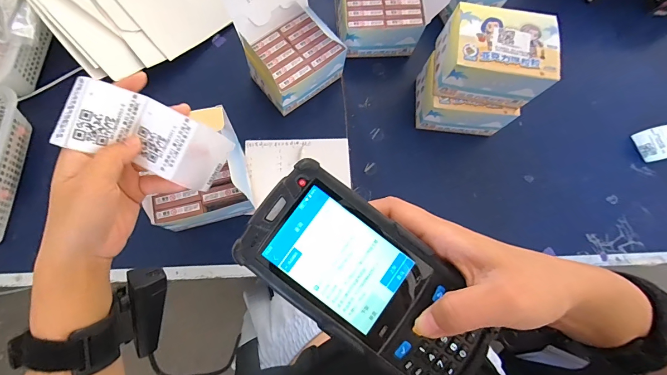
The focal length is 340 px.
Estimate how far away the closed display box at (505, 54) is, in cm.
49.5
